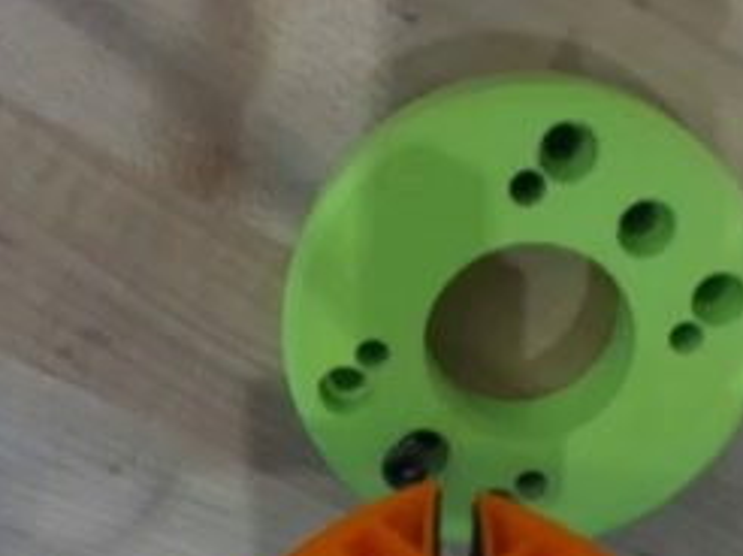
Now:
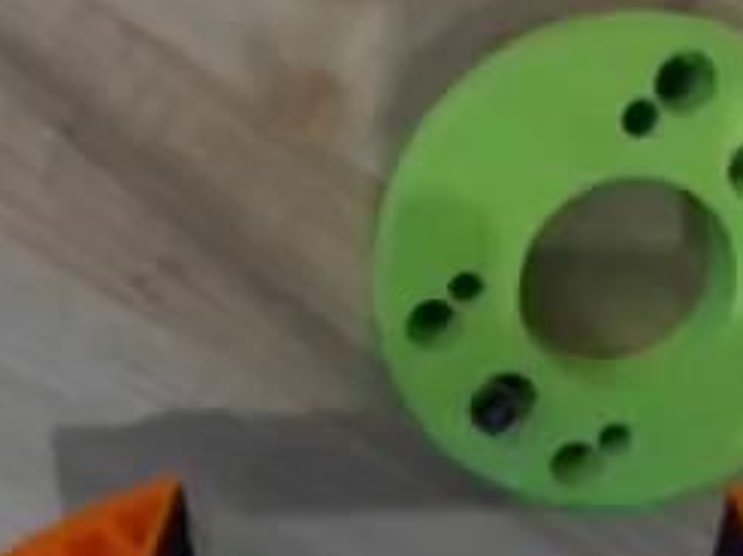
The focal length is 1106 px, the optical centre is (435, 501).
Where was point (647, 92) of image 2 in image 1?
[532, 163]
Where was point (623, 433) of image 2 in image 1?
[540, 478]
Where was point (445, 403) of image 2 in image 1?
[361, 463]
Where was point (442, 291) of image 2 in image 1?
[350, 358]
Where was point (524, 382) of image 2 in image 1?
[436, 438]
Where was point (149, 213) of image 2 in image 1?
[67, 288]
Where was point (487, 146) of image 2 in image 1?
[379, 222]
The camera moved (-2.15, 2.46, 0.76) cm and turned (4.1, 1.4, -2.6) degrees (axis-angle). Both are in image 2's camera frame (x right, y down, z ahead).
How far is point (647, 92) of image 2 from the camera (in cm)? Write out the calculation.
Same point in image 1: (532, 163)
Lens distortion: small
Corrected for the turn = (532, 163) rotated by (-4.1, -1.4, 2.6) degrees = (516, 252)
Shift in y = 252 − 92 = 160 px
Pixels from centre = 252 − 501 = -249 px
Depth = (focal length × move down − pixels from centre × move ahead) ÷ shift = (1106 × 2.46 − (-249) × 0.76) ÷ 160 = (2720.76 − (-189.24)) ÷ 160 = 2910 ÷ 160 = 18.2 cm
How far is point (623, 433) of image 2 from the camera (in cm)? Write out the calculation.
Same point in image 1: (540, 478)
Lens distortion: small
Corrected for the turn = (540, 478) rotated by (-4.1, -1.4, 2.6) degrees = (512, 561)
Shift in y = 561 − 433 = 128 px
Pixels from centre = 561 − 501 = 60 px
Depth = (focal length × move down − pixels from centre × move ahead) ÷ shift = (1106 × 2.46 − 60 × 0.76) ÷ 128 = (2720.76 − 45.6) ÷ 128 = 2675.16 ÷ 128 = 20.9 cm
